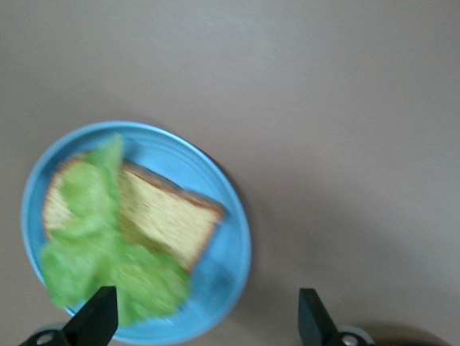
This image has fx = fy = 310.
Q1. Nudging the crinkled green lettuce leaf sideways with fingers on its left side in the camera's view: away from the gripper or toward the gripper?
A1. toward the gripper

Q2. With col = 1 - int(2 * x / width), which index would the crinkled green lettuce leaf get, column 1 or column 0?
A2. column 1

